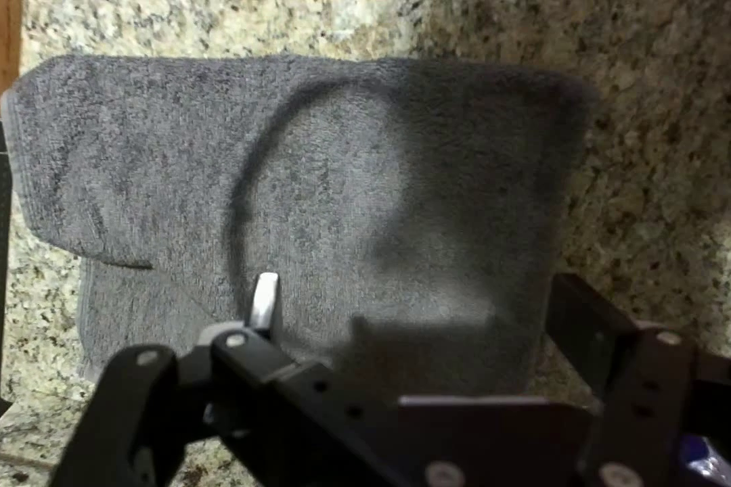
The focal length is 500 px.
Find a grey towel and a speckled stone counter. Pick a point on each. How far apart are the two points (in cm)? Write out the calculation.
Grey towel: pixel (160, 149), depth ≈ 37.2 cm
Speckled stone counter: pixel (668, 170), depth ≈ 37.8 cm
Gap across the image ≈ 38.5 cm
Depth gap = 37.8 − 37.2 = 0.6 cm
Straight-line distance = √(gap across the image² + depth gap²) = √(38.5² + 0.6²) = 38.5 cm
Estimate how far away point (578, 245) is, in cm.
40.2
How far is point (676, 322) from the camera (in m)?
0.424
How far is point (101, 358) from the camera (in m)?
0.435
